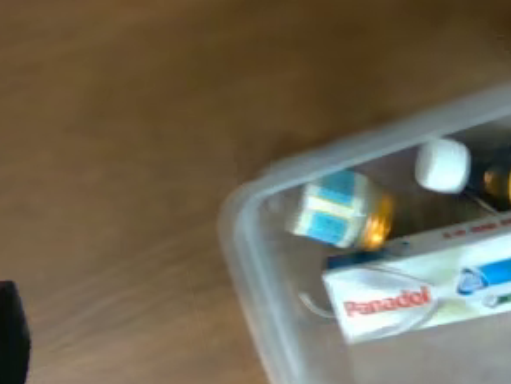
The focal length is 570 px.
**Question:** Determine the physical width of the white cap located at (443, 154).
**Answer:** 2.8 centimeters

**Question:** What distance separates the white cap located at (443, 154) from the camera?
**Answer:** 32.4 centimeters

